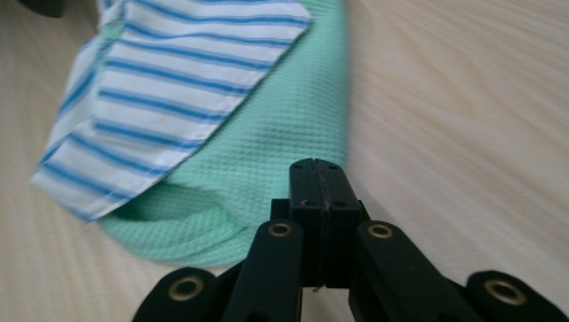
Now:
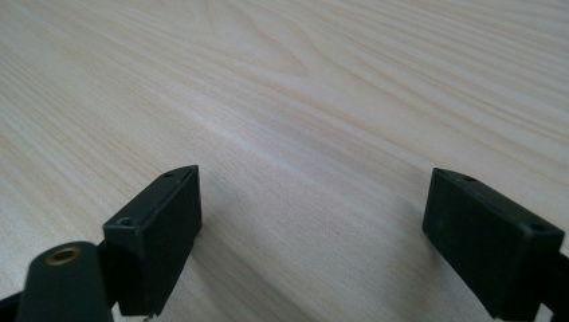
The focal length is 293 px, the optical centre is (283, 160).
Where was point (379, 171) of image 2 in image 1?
[548, 240]
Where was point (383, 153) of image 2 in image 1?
[555, 221]
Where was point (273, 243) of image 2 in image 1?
hidden
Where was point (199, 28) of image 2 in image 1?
[363, 50]
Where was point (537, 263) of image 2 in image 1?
on the gripper
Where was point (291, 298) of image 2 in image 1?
out of view
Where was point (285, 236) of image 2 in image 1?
hidden
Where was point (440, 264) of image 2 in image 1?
out of view
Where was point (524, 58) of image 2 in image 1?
out of view
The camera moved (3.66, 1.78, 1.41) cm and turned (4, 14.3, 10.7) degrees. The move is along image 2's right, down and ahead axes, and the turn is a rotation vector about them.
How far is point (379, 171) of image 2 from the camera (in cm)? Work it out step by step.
Same point in image 1: (548, 240)
Lens distortion: small
Without the rotation = (548, 240) rotated by (-4, -14.3, -10.7) degrees = (450, 210)
Shift in x = 450 - 379 = 71 px
Pixels from centre = 450 - 283 = 167 px
Depth = (focal length * move right - pixels from centre * move ahead) / shift = (293 * 3.66 - 167 * 1.41) / 71 = (1072.38 - 235.47) / 71 = 836.91 / 71 = 11.8 cm
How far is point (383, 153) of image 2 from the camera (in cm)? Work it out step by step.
Same point in image 1: (555, 221)
Lens distortion: small
Without the rotation = (555, 221) rotated by (-4, -14.3, -10.7) degrees = (451, 193)
Shift in x = 451 - 383 = 68 px
Pixels from centre = 451 - 283 = 168 px
Depth = (focal length * move right - pixels from centre * move ahead) / shift = (293 * 3.66 - 168 * 1.41) / 68 = (1072.38 - 236.88) / 68 = 835.5 / 68 = 12.3 cm
